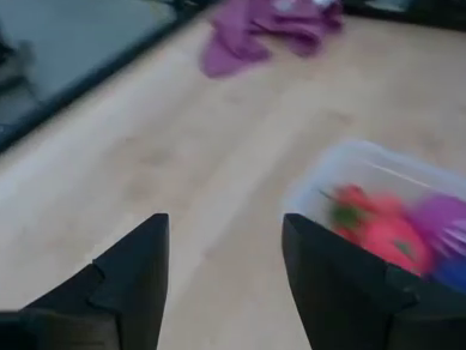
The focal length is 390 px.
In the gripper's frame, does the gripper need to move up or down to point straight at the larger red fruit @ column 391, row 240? Down
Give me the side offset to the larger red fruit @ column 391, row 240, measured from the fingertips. Right 13.1 cm
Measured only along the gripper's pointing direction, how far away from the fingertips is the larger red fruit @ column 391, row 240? 14.6 cm
